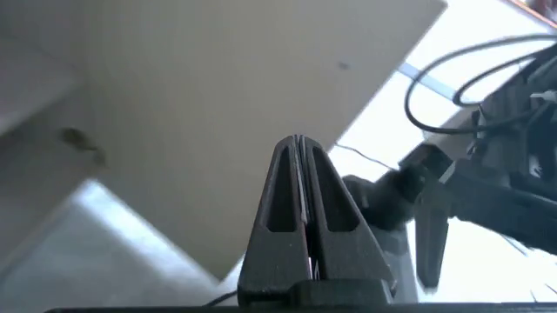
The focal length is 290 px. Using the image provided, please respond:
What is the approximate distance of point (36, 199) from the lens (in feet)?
1.712

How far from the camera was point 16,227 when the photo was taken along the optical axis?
1.613 ft

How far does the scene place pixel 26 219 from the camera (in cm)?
50.3

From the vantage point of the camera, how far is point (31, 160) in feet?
1.798

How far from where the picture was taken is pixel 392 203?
1.320 feet

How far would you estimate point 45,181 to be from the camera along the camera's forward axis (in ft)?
1.781

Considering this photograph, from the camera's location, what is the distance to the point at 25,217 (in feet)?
1.654

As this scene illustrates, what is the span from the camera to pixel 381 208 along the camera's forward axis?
0.411 m

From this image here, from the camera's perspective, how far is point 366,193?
43.4 cm
